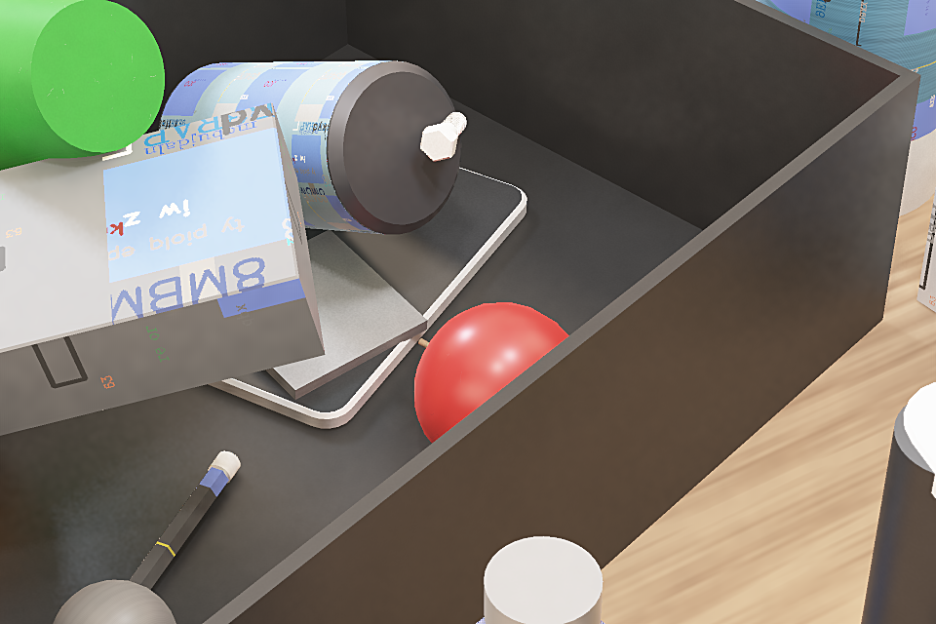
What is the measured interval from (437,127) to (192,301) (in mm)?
162

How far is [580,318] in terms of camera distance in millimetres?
877

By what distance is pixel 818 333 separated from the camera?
0.835 m

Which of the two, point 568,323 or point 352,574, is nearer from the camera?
point 352,574

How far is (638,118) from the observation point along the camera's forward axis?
2.986 feet

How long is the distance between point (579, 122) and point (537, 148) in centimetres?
3.1

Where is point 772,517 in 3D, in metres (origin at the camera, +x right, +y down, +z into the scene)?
(0.111, 0.075, 0.799)

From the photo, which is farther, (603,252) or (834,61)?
(603,252)

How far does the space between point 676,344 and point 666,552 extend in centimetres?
8.6

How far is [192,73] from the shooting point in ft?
2.959

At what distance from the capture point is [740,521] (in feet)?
2.617

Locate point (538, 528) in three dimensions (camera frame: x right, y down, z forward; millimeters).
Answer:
(24, 72, 728)

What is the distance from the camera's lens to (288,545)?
0.787 meters

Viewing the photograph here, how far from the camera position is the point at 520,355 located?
772 millimetres

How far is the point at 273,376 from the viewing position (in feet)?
2.750

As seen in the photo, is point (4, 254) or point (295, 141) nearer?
point (4, 254)

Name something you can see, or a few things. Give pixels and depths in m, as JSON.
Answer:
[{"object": "bolt", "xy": [443, 137], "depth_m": 0.818}]

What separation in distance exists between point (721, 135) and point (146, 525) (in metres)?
0.278
